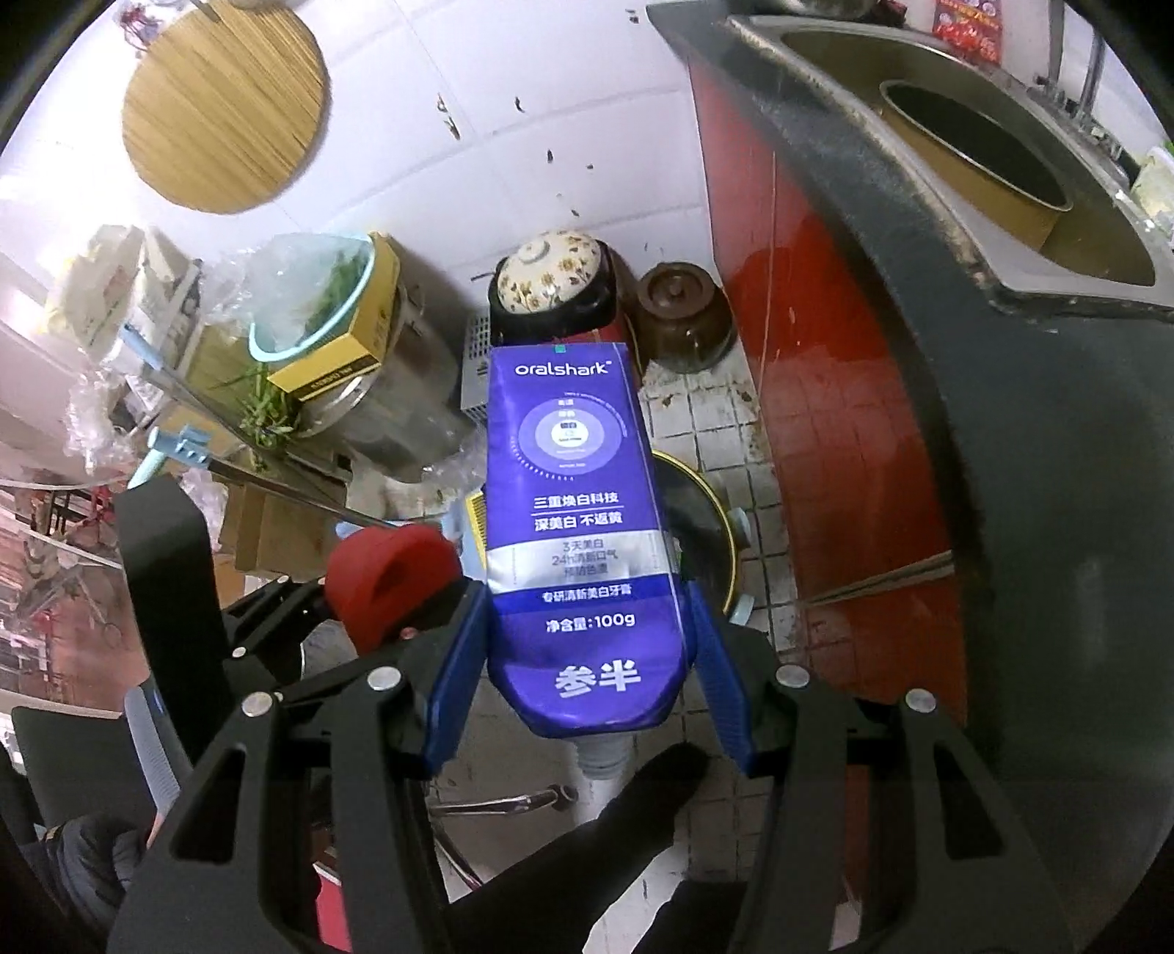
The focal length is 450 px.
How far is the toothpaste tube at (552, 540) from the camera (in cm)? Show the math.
Physical size ≈ 4.8 cm
Endpoints: (486, 542), (669, 537)
Size in pixels = √((669 - 486)² + (542 - 537)²) = 183 px
Depth = focal length · physical size / size in pixels = 450 · 4.8 / 183 = 11.8 cm
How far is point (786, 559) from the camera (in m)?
0.82
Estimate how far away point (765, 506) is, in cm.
87.0
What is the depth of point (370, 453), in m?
0.95
